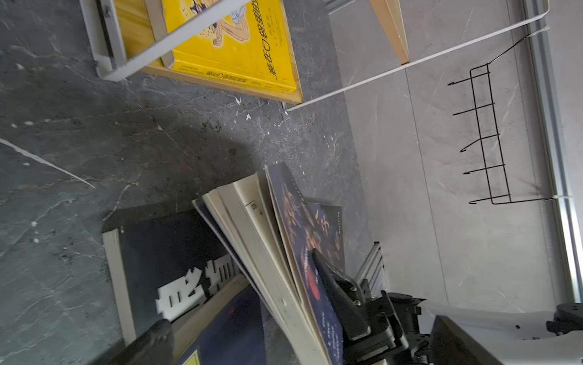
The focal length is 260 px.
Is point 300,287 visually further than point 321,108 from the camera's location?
No

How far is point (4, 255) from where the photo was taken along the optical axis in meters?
0.156

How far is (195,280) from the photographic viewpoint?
0.237m

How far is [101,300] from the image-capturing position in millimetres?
190

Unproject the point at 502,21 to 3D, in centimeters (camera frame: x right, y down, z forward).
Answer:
(52.7, -37.3, 63.0)

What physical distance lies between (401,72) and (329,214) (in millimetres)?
515

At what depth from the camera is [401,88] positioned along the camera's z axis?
2.545 feet

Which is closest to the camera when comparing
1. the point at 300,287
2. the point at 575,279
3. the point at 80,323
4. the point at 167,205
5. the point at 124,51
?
the point at 300,287

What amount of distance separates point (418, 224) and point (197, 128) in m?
0.736

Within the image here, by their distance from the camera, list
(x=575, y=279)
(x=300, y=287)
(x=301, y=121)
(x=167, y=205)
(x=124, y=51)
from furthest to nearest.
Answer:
(x=575, y=279)
(x=301, y=121)
(x=167, y=205)
(x=124, y=51)
(x=300, y=287)

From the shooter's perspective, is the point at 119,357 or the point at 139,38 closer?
the point at 119,357

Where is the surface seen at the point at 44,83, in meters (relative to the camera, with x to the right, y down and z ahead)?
(-0.167, -0.062, 0.186)

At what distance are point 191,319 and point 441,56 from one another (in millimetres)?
820

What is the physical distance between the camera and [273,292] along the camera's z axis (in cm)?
14.6

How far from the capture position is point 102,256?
0.640ft

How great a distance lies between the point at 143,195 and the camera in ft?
0.748

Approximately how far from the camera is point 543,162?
620 millimetres

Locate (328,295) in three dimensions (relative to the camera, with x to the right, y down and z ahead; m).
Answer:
(0.033, 0.093, 0.226)

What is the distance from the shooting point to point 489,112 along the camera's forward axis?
0.663 meters

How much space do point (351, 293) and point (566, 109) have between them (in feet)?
2.373

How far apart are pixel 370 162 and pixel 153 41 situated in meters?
0.737

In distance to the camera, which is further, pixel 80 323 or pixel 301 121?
pixel 301 121

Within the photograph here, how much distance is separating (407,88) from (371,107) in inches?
4.47
